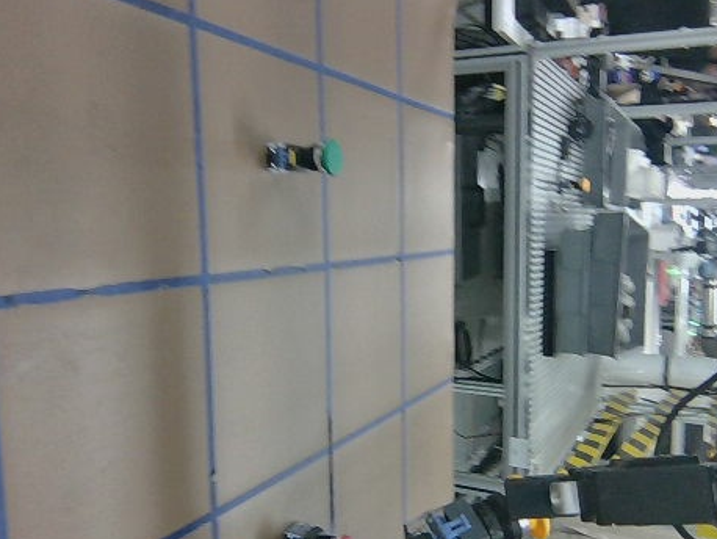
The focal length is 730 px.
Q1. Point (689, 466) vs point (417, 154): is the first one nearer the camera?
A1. Yes.

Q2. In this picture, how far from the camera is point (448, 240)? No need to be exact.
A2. Around 129 centimeters.

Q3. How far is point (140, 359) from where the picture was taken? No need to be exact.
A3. Somewhere near 64 centimeters.

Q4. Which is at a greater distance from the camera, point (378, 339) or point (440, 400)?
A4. Point (440, 400) is the more distant one.

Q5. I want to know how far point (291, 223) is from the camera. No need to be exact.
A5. The depth is 85 centimeters.

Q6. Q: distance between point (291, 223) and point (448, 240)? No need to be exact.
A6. ~49 centimeters

